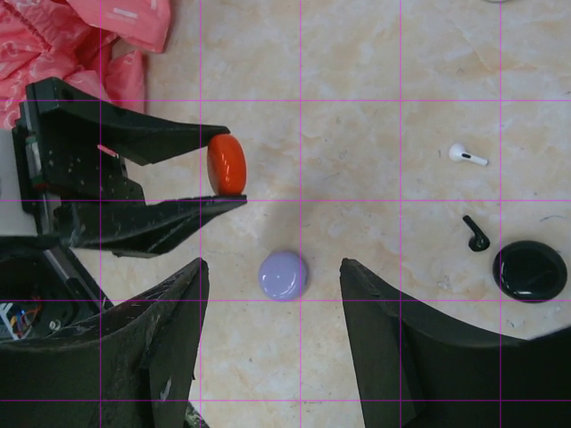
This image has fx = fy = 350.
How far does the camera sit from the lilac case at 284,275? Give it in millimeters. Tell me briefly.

338 mm.

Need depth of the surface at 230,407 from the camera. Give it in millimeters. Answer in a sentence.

The depth is 359 mm.

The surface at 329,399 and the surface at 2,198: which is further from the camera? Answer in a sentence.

The surface at 329,399 lies farther out.

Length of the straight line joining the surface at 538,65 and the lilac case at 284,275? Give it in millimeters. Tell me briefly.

Around 295 mm.

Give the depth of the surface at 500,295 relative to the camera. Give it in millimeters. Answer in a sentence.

I'd say 287 mm.

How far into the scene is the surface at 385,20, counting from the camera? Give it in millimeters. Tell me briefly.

Looks like 363 mm.

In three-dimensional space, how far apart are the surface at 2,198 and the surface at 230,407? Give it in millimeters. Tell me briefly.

roughly 294 mm

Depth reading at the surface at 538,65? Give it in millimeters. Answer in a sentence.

That's 304 mm.

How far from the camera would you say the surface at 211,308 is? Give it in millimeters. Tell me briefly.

Depth: 385 mm.

